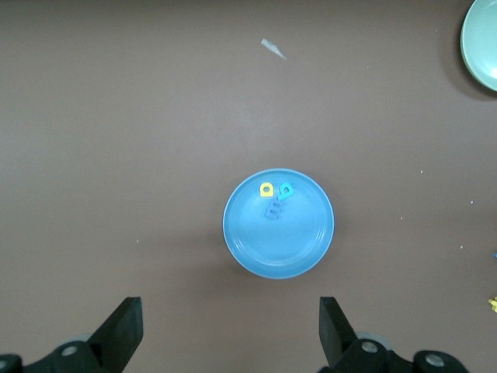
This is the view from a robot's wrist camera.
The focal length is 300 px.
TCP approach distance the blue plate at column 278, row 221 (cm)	38.7
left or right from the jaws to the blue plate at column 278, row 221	right
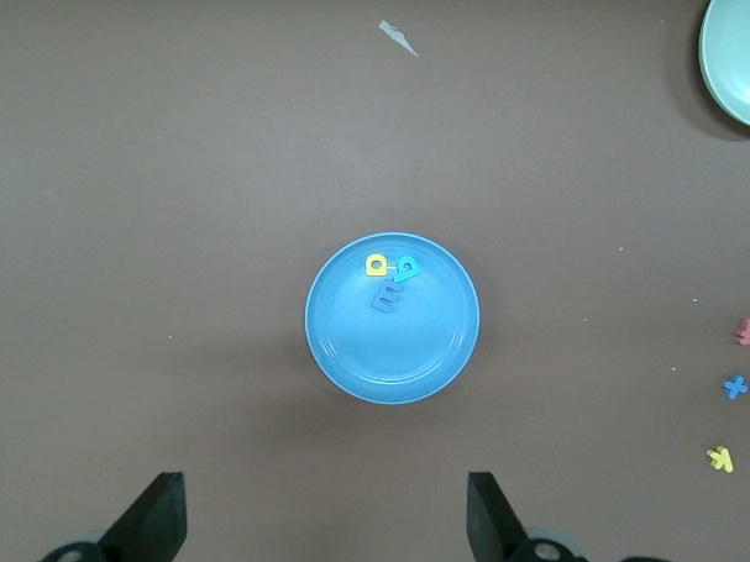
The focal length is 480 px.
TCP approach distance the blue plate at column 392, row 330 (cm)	39.9
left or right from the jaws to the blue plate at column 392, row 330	right
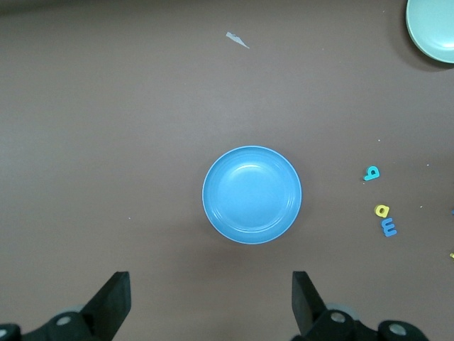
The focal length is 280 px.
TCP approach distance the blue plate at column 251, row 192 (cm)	40.1
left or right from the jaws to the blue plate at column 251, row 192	right
